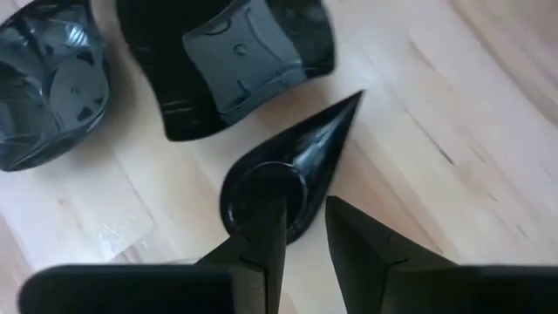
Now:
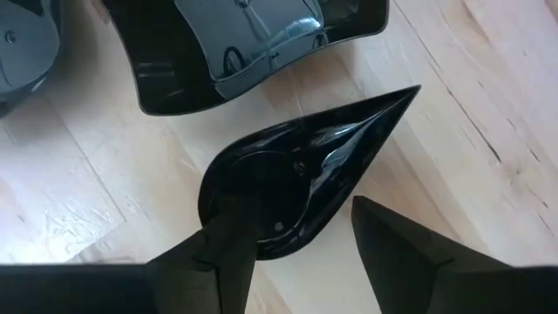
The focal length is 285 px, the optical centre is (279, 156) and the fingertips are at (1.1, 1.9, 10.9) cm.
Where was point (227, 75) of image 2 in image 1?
[230, 107]
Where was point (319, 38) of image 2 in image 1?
[299, 76]
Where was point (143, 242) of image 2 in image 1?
[170, 242]
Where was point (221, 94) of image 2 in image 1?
[226, 121]
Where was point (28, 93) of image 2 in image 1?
[87, 130]
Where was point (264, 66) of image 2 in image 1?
[257, 99]
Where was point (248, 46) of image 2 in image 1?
[245, 85]
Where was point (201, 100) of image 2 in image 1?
[211, 127]
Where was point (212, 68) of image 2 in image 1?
[218, 103]
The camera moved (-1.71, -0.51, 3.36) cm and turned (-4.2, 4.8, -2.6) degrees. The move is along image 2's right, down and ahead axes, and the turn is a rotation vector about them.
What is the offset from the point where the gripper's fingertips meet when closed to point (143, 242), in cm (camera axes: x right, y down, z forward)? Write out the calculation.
In image 1: (170, 242)
Lens distortion: small
Without the rotation = (170, 242) rotated by (4.2, -4.8, 2.6) degrees = (141, 217)
Parallax in y = 217 - 242 = -25 px
Pixels from centre = 217 - 156 = 61 px
Depth = (focal length · move down - pixels from centre · move ahead) / parallax = (285 · (-0.51) - 61 · 3.36) / (-25) = (-145.35 - 204.96) / (-25) = -350.31 / (-25) = 14.0 cm
Right of the camera = (x - centre x) · depth / focal length = (143 - 279) · 14.0 / 285 = -6.7 cm
Down from the camera = (y - centre y) · depth / focal length = (242 - 156) · 14.0 / 285 = 4.2 cm
From the fingertips = (right, down, depth) - fingertips = (-6.7, 4.2, 14.0) - (1.1, 1.9, 10.9) = (-7.8, 2.3, 3.1) cm
Would the fingertips close on that exact spot? no
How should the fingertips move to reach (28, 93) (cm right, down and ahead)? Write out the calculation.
In image 1: (87, 130)
Lens distortion: small
Without the rotation = (87, 130) rotated by (4.2, -4.8, 2.6) degrees = (50, 96)
Parallax in x = 50 - 28 = 22 px
Pixels from centre = 50 - 279 = -229 px
Depth = (focal length · move right - pixels from centre · move ahead) / parallax = (285 · (-1.71) - (-229) · 3.36) / 22 = (-487.35 - (-769.44)) / 22 = 282.09 / 22 = 12.8 cm
Right of the camera = (x - centre x) · depth / focal length = (28 - 279) · 12.8 / 285 = -11.3 cm
Down from the camera = (y - centre y) · depth / focal length = (93 - 156) · 12.8 / 285 = -2.8 cm
From the fingertips = (right, down, depth) - fingertips = (-11.3, -2.8, 12.8) - (1.1, 1.9, 10.9) = (-12.4, -4.7, 1.9) cm
Would the fingertips close on that exact spot? no
